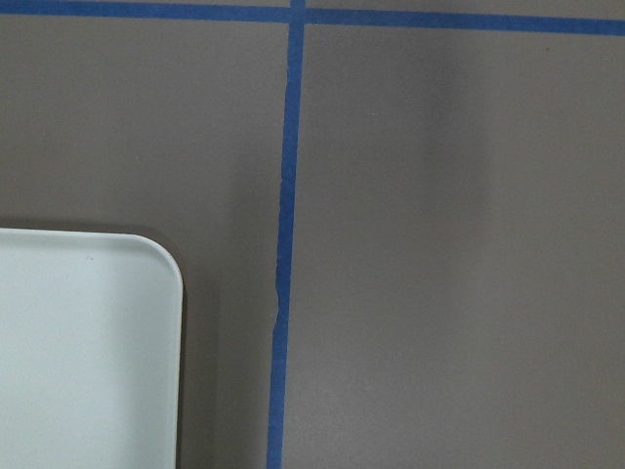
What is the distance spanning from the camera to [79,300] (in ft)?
0.988

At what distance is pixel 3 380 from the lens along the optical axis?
0.998 ft

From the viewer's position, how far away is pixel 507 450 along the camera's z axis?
29.8cm

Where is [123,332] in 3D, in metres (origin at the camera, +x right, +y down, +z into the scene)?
(-0.126, 0.067, 0.301)

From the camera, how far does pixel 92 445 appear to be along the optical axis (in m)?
0.303

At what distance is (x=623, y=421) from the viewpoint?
29.5 centimetres

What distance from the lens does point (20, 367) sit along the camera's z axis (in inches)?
11.95

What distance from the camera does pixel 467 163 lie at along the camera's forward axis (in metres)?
0.295

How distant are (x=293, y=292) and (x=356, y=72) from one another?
15.1cm

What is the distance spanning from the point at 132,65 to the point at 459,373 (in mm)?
299

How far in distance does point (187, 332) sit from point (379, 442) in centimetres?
14.7

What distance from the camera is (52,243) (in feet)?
0.985

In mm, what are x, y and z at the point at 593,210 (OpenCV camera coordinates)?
(183, -15, 293)

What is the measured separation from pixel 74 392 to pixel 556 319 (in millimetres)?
324

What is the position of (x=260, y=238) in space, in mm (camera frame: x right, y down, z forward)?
(-35, 4, 300)

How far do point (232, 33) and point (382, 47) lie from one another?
0.099 metres

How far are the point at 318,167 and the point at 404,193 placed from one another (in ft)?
0.194

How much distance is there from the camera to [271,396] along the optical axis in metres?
0.302
